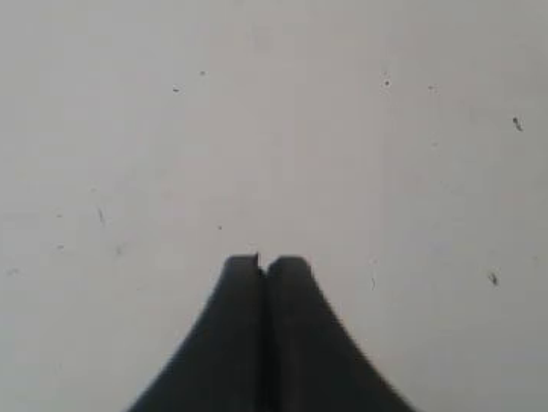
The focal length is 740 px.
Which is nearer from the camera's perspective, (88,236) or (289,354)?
(289,354)

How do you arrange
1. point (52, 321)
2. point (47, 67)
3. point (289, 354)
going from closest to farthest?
point (289, 354) → point (52, 321) → point (47, 67)

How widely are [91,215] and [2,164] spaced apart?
0.144 feet

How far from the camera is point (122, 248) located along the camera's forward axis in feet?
0.868

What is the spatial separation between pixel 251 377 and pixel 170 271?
0.584ft

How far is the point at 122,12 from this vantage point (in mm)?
339

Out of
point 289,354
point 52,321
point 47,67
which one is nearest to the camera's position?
point 289,354

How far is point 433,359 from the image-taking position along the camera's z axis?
0.244m

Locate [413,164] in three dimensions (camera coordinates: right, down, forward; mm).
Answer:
(54, -16, 290)

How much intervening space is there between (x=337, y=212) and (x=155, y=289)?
7.1cm

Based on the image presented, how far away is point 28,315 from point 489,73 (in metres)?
0.209

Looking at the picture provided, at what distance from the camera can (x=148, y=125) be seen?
0.979 ft

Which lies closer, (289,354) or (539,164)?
(289,354)

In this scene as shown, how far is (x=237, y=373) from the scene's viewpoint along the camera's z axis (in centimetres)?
8.5

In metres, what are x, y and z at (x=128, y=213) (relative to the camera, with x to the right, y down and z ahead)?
(-0.053, 0.003, 0.273)

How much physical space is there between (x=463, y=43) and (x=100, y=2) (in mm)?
169

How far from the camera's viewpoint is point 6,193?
0.276m

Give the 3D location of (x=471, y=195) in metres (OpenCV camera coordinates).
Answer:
(0.073, -0.004, 0.282)

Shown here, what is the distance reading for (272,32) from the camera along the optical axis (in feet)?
1.095

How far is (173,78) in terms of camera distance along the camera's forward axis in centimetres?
31.4

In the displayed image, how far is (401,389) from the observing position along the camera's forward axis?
238 millimetres

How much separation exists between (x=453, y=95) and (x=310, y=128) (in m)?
0.064

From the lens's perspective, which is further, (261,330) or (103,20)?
(103,20)
